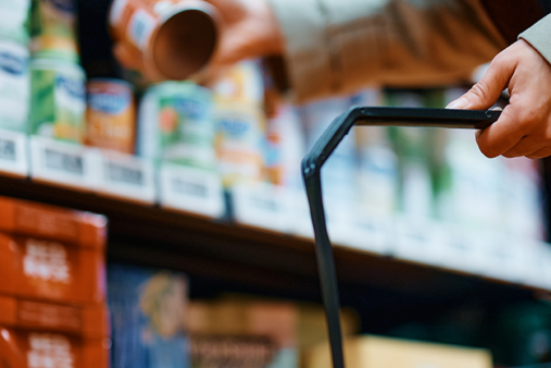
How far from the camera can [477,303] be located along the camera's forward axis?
242cm

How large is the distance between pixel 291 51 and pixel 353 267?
0.59m

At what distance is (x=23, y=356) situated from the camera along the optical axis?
139 cm

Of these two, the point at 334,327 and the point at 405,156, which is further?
the point at 405,156

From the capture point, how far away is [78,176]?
5.06 ft

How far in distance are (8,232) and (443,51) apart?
2.47 ft

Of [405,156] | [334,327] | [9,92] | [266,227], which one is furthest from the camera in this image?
[405,156]

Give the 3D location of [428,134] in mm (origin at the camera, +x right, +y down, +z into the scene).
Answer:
(337, -108, 2225)

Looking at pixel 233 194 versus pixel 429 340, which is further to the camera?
pixel 429 340

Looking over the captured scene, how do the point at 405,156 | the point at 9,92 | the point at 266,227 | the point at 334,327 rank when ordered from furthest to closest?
the point at 405,156, the point at 266,227, the point at 9,92, the point at 334,327

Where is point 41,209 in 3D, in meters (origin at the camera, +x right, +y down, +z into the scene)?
(-0.34, 0.04, 1.46)

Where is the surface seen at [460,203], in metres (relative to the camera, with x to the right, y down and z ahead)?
(0.40, 0.04, 2.20)

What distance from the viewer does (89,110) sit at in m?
1.65

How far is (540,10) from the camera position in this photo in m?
1.30

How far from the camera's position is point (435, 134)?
2223 millimetres

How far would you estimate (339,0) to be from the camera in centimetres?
171

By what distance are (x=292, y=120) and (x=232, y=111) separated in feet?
0.56

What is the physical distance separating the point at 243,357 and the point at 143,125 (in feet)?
1.55

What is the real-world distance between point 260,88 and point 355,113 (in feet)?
3.46

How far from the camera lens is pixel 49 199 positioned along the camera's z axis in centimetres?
160

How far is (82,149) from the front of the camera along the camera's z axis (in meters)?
1.57

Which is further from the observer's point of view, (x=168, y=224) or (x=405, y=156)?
(x=405, y=156)

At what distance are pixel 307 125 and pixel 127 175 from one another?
1.74ft
